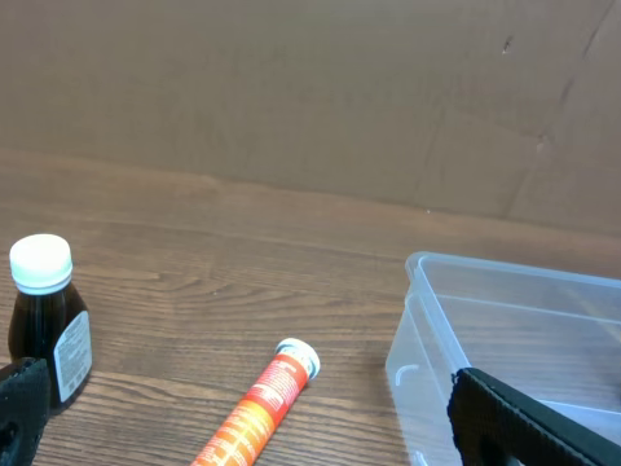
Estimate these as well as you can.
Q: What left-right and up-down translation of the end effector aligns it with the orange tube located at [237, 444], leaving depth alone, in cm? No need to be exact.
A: Approximately 1 cm left and 13 cm down.
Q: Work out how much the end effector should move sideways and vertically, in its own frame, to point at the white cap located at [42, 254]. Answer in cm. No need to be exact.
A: It's 11 cm left and 3 cm down in the gripper's frame.
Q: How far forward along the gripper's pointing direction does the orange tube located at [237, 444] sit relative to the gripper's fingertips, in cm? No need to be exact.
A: Roughly 8 cm.
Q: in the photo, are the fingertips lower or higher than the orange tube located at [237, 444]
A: The fingertips are higher in the photo.
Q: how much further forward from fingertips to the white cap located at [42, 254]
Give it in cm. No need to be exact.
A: Looks like 12 cm.
